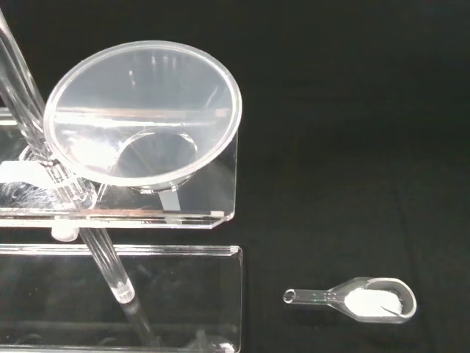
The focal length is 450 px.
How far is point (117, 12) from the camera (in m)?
0.663
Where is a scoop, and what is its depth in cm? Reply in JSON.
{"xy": [368, 299], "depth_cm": 37.3}
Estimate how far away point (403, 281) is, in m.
0.395
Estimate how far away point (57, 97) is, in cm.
21.1
